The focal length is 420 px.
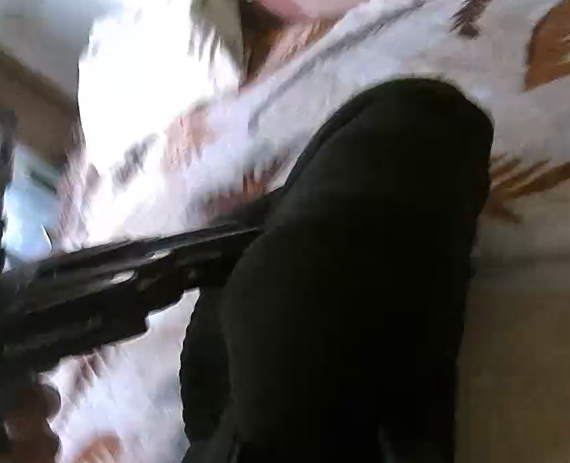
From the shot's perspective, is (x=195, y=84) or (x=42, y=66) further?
(x=42, y=66)

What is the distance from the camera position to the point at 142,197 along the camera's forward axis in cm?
54.8

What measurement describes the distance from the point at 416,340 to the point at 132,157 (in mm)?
689

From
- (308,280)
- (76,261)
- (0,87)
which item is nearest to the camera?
(308,280)

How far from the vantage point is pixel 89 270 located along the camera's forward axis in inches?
7.45

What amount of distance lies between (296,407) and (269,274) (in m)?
0.04

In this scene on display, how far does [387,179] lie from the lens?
122mm

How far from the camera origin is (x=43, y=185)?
1117mm

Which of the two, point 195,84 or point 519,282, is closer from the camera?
point 519,282

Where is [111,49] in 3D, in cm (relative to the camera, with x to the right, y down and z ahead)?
(-31.5, -34.2, 66.8)

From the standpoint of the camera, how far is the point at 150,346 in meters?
0.32

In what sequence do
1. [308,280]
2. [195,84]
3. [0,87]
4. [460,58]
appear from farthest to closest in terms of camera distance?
[0,87]
[195,84]
[460,58]
[308,280]

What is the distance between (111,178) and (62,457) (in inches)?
21.35

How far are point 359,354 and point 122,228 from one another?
0.51 metres

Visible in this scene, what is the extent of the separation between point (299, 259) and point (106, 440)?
0.929ft

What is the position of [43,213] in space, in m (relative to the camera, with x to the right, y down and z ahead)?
(-0.727, -0.081, 1.109)

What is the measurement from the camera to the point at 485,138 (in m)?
0.14

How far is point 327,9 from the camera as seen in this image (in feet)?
1.65

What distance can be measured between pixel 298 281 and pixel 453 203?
0.06 meters

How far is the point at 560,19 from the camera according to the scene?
0.21 meters

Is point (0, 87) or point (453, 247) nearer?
point (453, 247)

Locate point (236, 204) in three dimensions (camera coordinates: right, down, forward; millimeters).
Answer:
(-41, -23, 354)

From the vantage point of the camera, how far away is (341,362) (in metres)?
0.10
